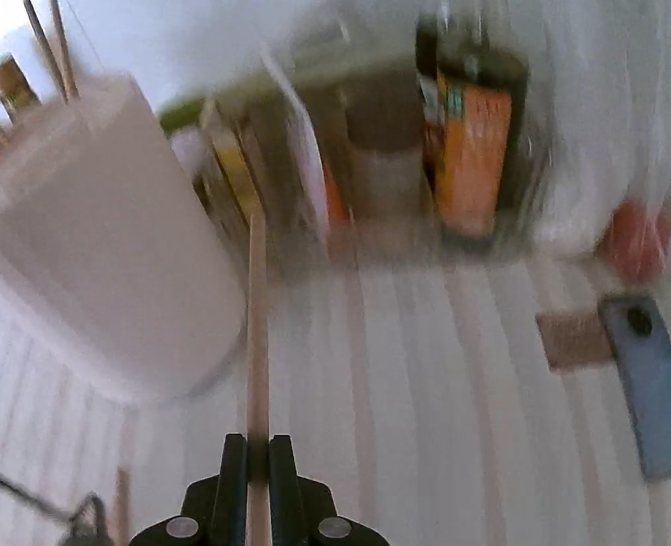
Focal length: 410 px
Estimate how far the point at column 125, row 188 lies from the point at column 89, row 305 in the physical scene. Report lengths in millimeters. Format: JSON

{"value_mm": 66}

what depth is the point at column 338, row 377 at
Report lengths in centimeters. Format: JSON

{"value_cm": 29.5}

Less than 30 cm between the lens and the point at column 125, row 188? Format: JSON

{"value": true}

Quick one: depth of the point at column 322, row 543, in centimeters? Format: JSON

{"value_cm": 6.5}

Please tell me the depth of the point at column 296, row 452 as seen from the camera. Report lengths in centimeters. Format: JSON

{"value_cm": 25.9}

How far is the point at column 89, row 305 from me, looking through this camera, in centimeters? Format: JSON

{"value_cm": 18.9}

